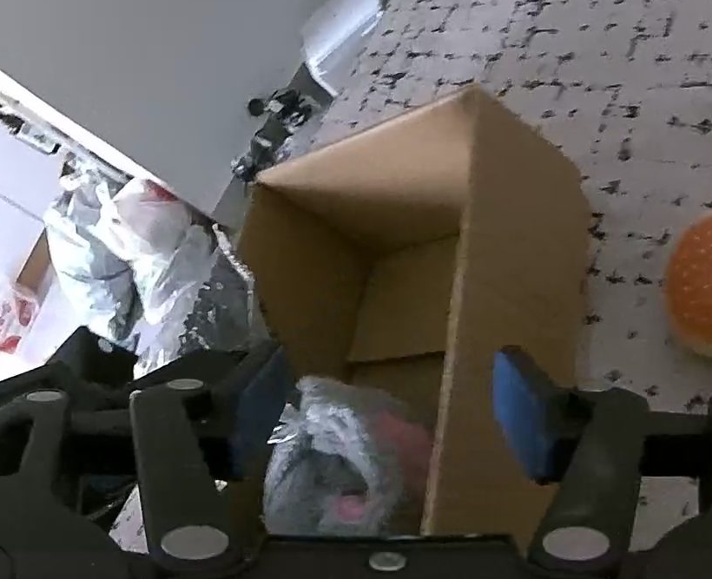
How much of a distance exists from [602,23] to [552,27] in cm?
3.5

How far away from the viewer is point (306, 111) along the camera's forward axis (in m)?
1.26

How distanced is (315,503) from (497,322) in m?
0.11

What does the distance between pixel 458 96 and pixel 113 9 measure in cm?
113.2

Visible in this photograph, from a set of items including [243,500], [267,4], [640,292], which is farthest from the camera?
[267,4]

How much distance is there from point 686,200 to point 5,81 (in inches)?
48.99

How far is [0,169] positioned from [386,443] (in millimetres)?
2325

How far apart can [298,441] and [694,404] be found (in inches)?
6.35

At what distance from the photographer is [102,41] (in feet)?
3.76

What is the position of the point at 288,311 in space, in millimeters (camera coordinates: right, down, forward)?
(-35, 12, 339)

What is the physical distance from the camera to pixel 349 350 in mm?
361

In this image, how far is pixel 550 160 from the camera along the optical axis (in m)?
0.26

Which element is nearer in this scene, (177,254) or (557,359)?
(557,359)

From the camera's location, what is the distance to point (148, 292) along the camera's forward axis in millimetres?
1408

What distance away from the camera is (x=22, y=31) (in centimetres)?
104.6

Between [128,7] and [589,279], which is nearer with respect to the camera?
[589,279]

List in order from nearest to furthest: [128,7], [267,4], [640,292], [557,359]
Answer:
[557,359]
[640,292]
[128,7]
[267,4]

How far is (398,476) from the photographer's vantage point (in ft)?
0.79

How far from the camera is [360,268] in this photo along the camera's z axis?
1.237 feet

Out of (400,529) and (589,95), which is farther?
(589,95)

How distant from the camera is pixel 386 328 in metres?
0.35

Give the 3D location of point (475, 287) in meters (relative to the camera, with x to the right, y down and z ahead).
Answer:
(0.039, 0.000, 0.209)

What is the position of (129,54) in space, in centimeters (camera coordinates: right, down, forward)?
(-46.2, -46.0, 118.8)
